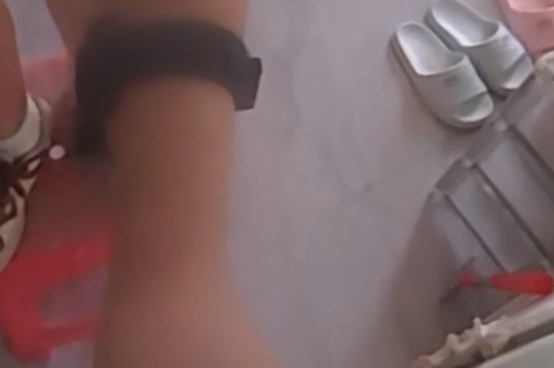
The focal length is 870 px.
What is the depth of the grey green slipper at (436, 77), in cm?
173.3
